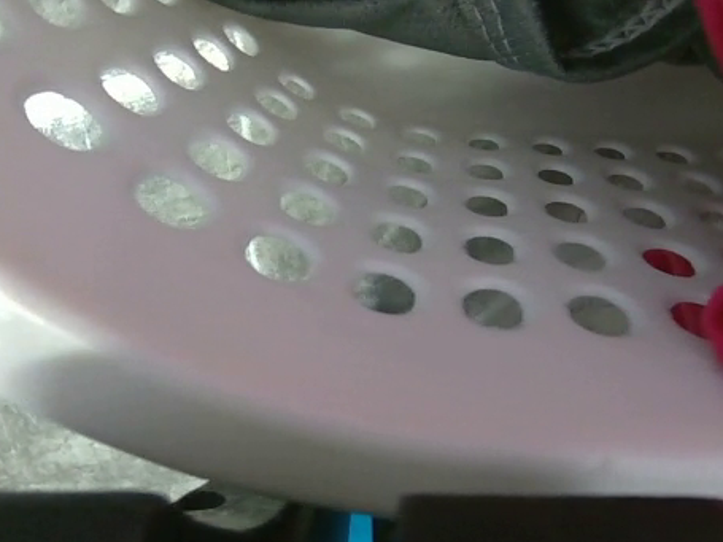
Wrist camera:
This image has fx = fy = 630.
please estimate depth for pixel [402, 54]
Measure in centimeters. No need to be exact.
11cm
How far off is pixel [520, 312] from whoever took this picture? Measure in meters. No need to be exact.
0.07m
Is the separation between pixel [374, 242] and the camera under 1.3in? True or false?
False
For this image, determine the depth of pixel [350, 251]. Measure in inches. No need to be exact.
3in
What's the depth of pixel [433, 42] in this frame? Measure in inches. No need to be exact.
4in
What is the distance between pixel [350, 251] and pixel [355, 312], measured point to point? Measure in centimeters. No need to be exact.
1cm
